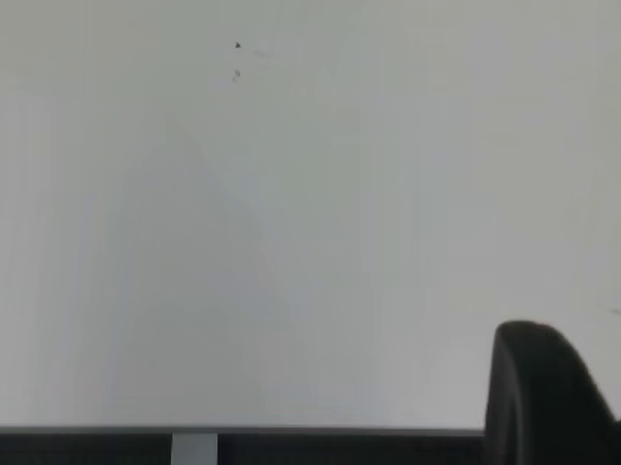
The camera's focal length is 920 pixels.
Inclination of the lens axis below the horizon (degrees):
65
